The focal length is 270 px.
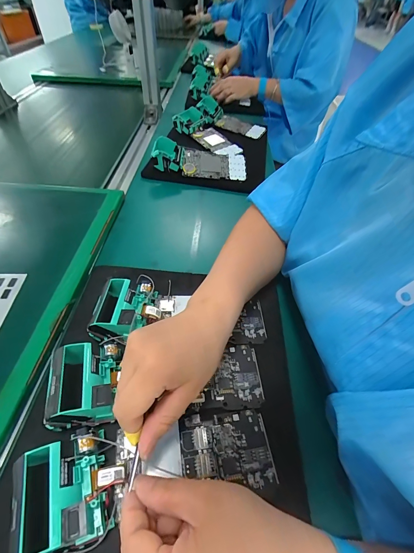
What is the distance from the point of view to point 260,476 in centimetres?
22.8

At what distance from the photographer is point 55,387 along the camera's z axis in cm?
23.1

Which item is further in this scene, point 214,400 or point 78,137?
point 78,137

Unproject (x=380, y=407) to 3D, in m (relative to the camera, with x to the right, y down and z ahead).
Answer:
(0.112, 0.084, 0.177)

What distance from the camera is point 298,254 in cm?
31.5

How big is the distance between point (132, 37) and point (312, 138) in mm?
675

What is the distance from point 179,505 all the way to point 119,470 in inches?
2.52

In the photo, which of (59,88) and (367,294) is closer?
(367,294)

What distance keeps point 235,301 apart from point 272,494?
0.524 feet

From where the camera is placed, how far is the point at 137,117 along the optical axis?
1.065m

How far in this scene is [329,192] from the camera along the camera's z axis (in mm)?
267

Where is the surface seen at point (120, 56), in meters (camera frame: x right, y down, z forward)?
(-0.282, -0.719, 0.898)

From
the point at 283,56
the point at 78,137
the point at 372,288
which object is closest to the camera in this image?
the point at 372,288

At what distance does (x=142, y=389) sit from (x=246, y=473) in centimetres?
12.1

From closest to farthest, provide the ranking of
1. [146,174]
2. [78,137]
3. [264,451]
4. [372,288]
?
[372,288]
[264,451]
[146,174]
[78,137]

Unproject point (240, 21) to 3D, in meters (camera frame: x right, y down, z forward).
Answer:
(0.148, -1.131, 1.220)

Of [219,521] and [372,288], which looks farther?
[372,288]

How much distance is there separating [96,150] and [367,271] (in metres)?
1.154

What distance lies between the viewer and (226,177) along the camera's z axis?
546 mm

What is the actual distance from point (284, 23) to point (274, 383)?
907 millimetres

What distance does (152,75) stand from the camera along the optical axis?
63.8cm

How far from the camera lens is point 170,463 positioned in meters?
0.232

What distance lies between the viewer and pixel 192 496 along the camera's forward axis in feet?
0.579
